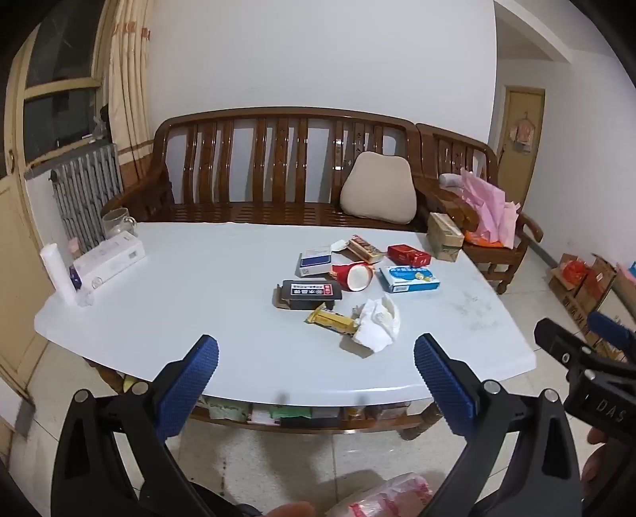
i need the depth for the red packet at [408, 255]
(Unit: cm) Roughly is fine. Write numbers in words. Forty-eight centimetres
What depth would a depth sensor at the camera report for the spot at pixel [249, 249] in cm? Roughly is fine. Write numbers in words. Fifty-three centimetres
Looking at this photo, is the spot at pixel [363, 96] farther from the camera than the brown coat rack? Not in this picture
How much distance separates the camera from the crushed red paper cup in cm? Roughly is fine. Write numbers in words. Forty-two centimetres
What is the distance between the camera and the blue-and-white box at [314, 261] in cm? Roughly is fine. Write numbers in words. Forty-six centimetres
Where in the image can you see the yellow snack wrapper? [332, 320]
